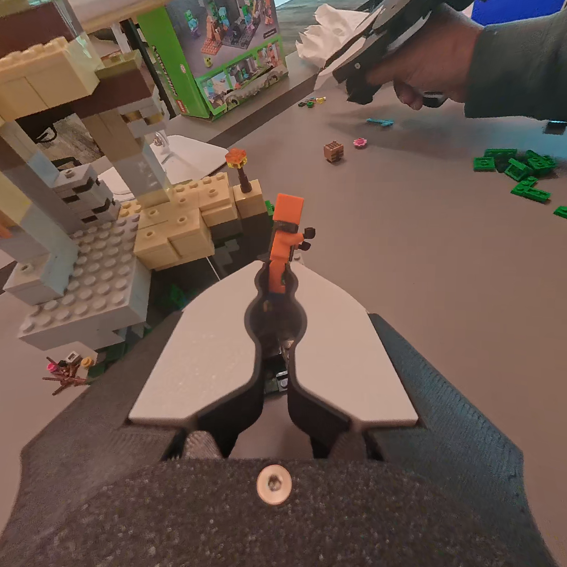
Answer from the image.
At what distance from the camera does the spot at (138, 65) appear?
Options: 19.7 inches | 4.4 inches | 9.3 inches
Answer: 4.4 inches
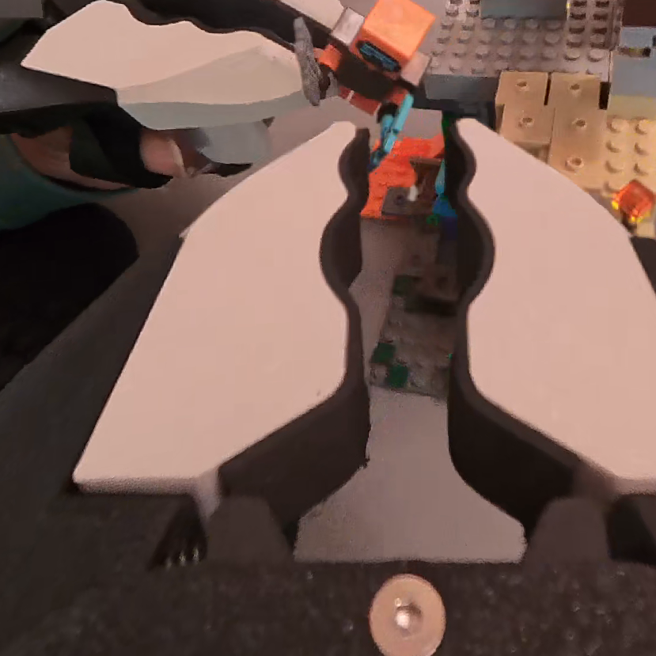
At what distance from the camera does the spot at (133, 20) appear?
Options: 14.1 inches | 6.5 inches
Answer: 6.5 inches
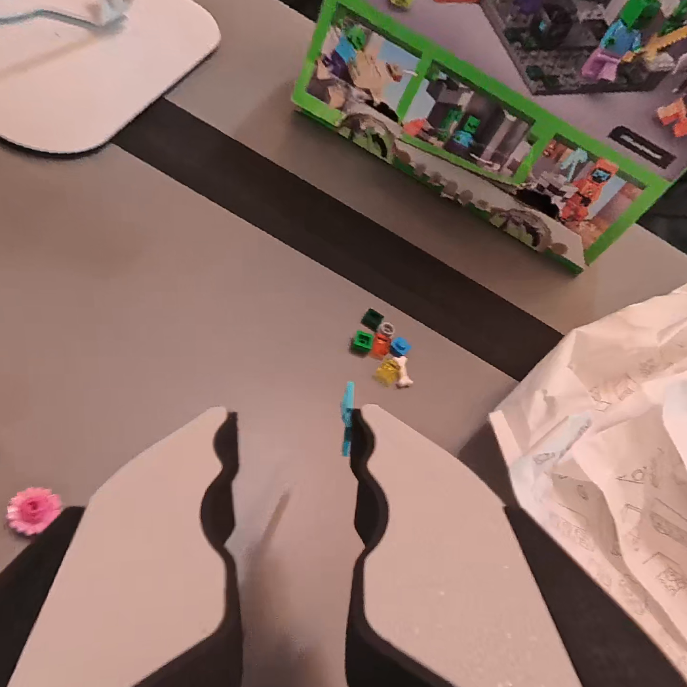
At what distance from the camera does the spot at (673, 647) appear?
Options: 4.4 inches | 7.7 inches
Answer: 7.7 inches
